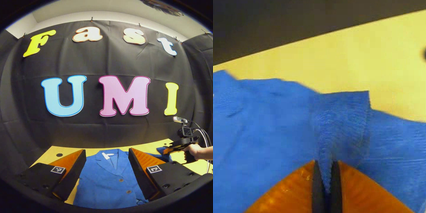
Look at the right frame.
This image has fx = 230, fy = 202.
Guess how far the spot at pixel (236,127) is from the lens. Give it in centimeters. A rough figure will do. 31 cm.
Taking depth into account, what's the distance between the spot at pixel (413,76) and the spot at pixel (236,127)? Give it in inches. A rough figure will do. 11 in.
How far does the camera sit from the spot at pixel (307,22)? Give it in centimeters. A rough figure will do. 41 cm.
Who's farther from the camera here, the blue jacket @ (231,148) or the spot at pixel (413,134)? The blue jacket @ (231,148).
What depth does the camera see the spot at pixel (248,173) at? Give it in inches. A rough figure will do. 10 in.
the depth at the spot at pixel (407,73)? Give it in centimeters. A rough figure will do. 31 cm.
